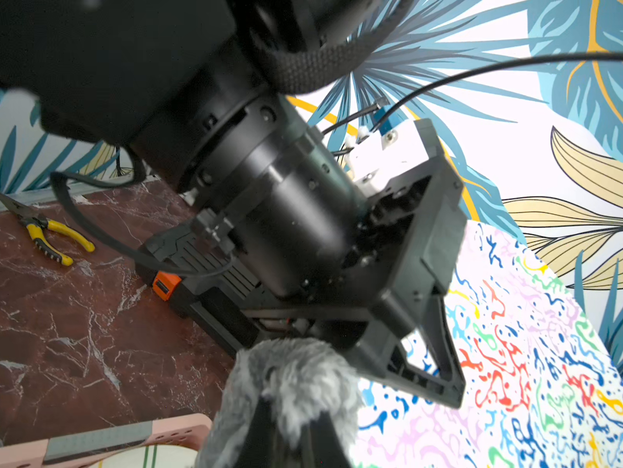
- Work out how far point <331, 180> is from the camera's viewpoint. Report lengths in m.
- Somewhere near 0.097 meters.
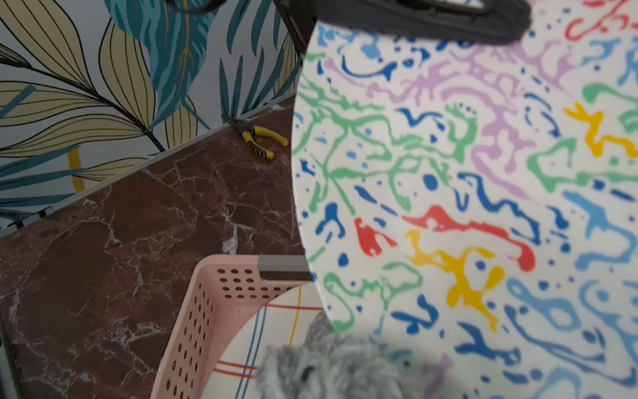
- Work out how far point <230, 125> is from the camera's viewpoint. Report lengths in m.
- Somewhere near 0.665 meters.
